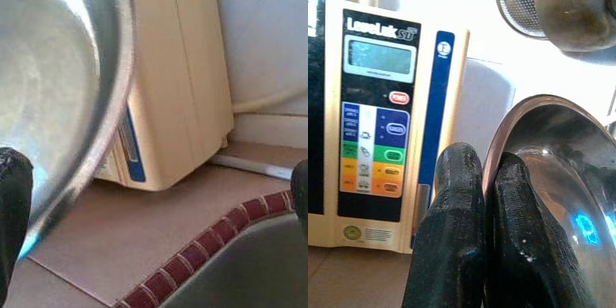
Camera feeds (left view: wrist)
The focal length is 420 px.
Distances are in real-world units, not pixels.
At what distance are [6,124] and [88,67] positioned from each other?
0.123ft

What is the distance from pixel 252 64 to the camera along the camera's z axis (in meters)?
0.447

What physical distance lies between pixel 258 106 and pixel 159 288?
0.806 ft

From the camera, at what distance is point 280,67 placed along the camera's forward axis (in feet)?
1.403

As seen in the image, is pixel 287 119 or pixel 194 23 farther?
pixel 287 119

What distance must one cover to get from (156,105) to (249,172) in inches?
5.00

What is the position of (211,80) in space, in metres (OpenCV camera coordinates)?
(0.057, -0.074, 0.414)

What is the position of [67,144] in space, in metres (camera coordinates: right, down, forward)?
(-0.029, -0.003, 0.138)

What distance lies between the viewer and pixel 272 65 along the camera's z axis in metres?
0.432

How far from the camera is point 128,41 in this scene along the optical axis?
0.129 meters

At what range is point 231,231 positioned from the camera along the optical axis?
345mm

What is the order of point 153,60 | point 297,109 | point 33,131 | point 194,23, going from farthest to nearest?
point 297,109 → point 194,23 → point 153,60 → point 33,131

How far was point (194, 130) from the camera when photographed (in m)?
0.393

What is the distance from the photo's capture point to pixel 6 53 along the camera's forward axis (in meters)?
0.167

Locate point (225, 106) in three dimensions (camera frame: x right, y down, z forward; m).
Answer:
(0.077, -0.052, 0.453)

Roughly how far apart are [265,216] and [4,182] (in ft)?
1.008

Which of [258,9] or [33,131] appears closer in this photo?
[33,131]

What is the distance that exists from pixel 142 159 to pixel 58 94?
214 mm

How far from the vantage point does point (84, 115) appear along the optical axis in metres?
0.140

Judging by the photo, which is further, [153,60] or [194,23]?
[194,23]

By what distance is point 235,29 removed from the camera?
444mm

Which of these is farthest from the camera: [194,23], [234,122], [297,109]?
[234,122]
